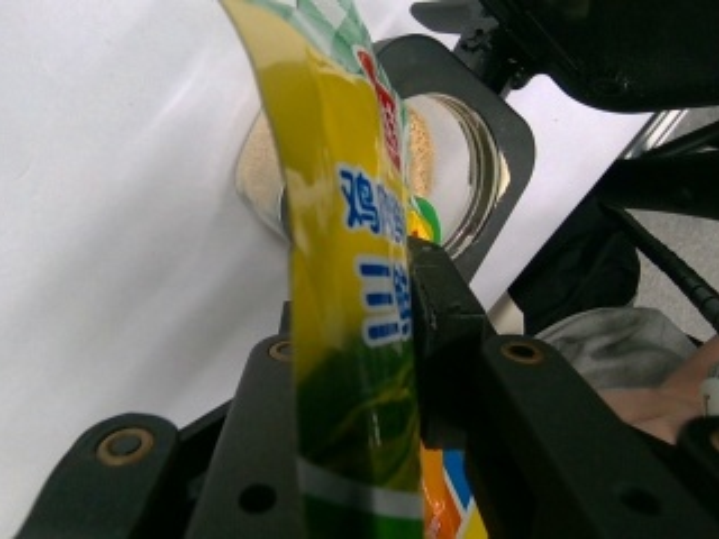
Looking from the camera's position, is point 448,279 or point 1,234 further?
point 1,234

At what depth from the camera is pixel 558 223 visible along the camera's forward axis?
0.307m

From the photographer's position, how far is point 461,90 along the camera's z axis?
149 mm

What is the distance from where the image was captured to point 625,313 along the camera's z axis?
0.395 meters

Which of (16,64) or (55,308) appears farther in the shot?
(55,308)

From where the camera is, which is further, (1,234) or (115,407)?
(115,407)

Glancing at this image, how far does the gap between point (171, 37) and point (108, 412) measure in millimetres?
165

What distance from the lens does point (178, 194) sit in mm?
199

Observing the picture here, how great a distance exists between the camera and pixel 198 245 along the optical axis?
21.0cm

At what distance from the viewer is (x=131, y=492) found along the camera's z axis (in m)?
0.052

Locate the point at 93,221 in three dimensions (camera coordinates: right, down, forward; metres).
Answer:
(-0.107, -0.019, 0.188)

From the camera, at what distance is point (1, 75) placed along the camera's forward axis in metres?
0.159

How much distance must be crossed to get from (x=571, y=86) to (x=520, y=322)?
235mm

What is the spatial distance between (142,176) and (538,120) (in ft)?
0.673

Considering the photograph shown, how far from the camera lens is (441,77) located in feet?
0.475

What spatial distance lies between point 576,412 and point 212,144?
17.5 cm

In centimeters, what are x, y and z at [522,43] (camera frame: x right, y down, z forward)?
(4.7, -6.6, 14.6)
